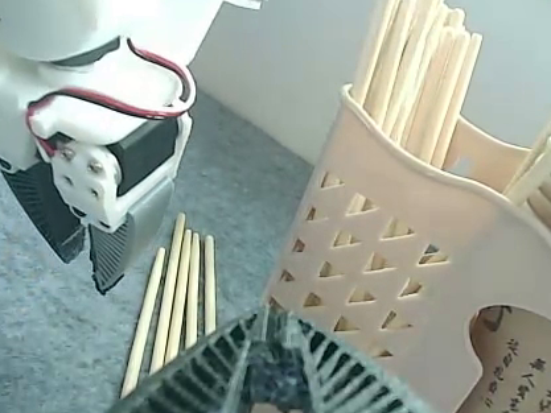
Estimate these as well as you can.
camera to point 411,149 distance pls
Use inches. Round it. Looks like 10 inches.
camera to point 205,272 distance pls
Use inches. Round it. Looks like 14 inches.
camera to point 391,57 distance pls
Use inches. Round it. Looks like 8 inches.
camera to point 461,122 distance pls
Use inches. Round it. Looks like 10 inches.
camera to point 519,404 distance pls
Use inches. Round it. Looks like 8 inches.
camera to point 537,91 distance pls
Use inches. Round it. Looks like 17 inches.
